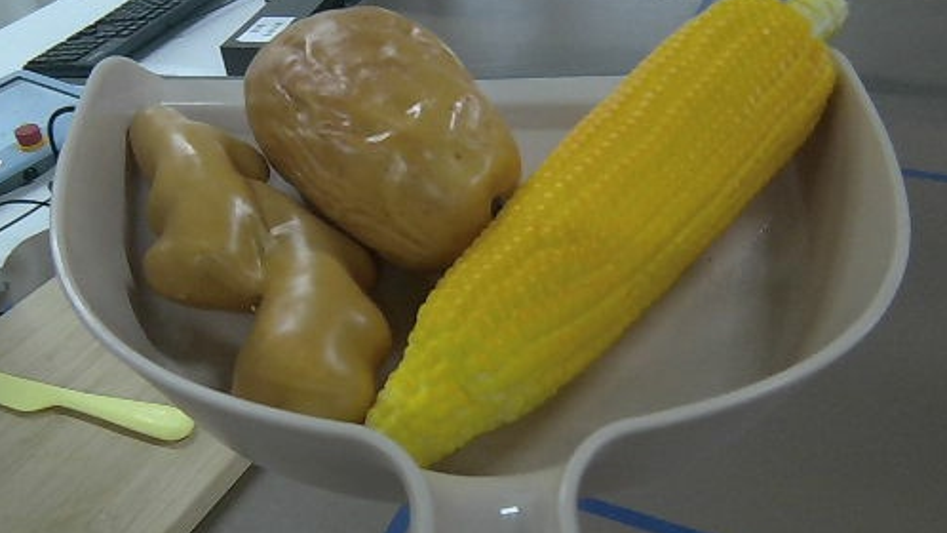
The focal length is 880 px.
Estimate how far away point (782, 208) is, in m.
0.24
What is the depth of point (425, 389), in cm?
18.2
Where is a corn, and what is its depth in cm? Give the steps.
Location: (658, 168)
Endpoints: (549, 157), (677, 277)
Span in pixels = √((677 − 549)² + (277 − 157)²) = 175 px
Actual span ≈ 4.4 cm
Depth = focal length × actual span / span in pixels = 880 × 4.4 / 175 = 22.1 cm
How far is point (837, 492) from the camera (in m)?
0.46
